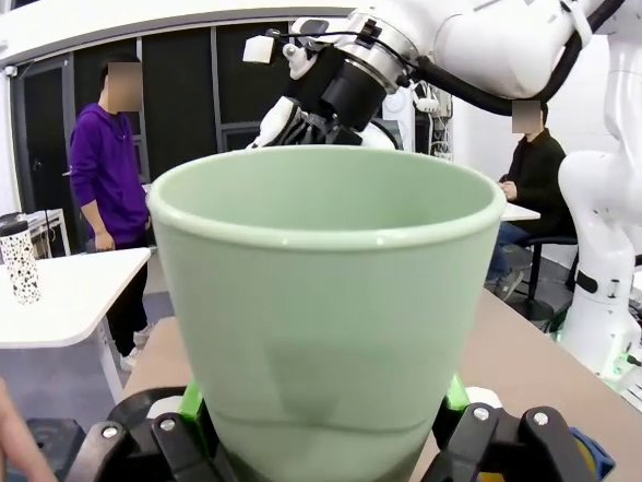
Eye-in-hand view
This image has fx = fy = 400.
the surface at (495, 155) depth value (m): 3.76
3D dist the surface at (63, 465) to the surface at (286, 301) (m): 1.13
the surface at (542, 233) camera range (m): 2.19
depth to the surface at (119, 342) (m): 1.93
